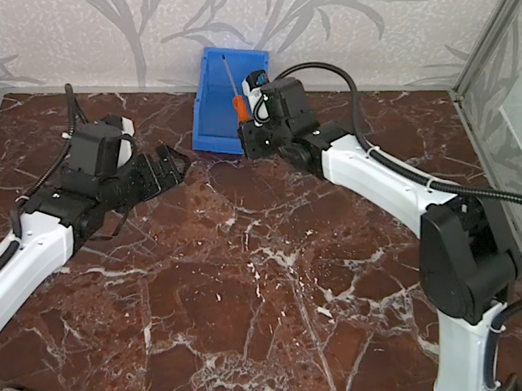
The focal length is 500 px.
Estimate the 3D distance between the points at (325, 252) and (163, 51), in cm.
58.8
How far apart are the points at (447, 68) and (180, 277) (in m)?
0.840
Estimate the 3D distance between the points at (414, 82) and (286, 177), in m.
0.473
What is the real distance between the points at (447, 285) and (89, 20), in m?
0.887
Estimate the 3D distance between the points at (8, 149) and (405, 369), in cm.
90.0
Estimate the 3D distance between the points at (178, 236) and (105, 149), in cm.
38.6
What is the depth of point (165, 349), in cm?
85.0
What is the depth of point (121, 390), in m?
0.808
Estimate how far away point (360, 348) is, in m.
0.852
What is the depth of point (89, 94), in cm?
124.5
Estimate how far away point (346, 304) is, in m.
0.896
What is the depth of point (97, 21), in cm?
112.3
